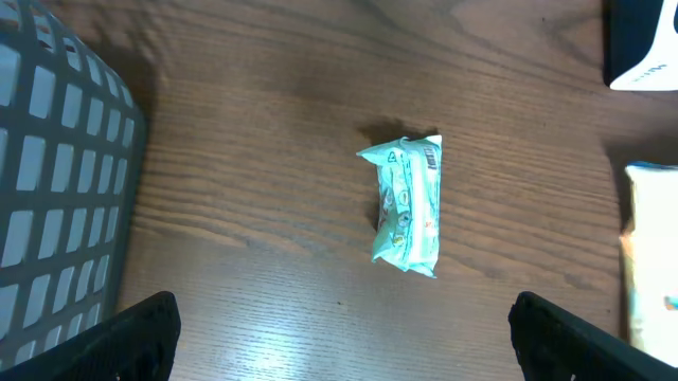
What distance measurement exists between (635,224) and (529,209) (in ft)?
0.336

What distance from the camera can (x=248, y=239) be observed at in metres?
0.312

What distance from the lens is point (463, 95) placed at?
331 millimetres

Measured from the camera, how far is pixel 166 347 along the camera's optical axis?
9.3 centimetres

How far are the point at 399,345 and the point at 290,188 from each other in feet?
0.574

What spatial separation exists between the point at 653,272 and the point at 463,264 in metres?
0.177

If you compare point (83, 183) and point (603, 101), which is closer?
point (83, 183)

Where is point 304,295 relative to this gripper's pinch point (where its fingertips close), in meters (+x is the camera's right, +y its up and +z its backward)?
(-0.033, -0.061, -0.216)

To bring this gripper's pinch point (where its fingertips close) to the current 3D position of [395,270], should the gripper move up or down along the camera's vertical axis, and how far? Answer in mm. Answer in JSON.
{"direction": "down", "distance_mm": 40}

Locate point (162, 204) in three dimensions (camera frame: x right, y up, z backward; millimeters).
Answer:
(-162, -12, -309)

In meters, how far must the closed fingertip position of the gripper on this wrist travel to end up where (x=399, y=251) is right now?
0.190

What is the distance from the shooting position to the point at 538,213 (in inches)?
12.94

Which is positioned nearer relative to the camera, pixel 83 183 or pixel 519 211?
pixel 83 183

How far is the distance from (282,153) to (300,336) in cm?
16.6

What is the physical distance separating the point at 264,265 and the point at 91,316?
0.133 m

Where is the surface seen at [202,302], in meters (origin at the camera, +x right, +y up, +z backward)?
(-0.124, -0.099, -0.306)

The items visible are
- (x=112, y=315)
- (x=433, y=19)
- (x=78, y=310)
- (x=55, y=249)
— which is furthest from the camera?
(x=433, y=19)

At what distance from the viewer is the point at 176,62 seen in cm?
31.7

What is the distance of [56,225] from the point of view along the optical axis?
0.641 feet

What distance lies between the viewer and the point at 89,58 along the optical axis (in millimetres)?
216

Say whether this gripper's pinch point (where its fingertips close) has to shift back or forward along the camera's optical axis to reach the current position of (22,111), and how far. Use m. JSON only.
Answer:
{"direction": "forward", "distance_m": 0.062}

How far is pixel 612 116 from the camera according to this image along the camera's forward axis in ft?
1.111

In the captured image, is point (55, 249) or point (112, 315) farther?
point (112, 315)

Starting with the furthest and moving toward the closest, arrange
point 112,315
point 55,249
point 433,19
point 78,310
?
point 433,19
point 112,315
point 78,310
point 55,249

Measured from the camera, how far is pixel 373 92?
32.6 centimetres

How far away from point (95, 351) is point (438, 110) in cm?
31.6

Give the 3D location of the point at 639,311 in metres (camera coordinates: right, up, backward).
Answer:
(0.277, -0.113, -0.317)
